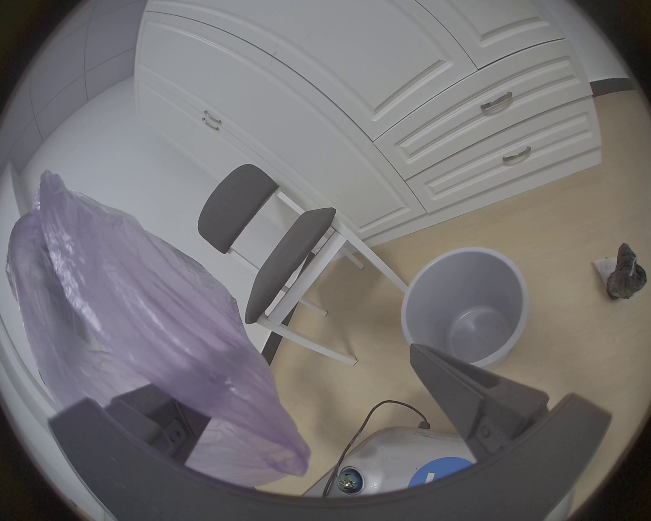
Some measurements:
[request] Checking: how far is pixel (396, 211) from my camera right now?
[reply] Around 28 in
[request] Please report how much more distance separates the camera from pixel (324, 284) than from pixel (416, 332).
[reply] Around 34 in
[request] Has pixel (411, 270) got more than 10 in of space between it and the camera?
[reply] Yes
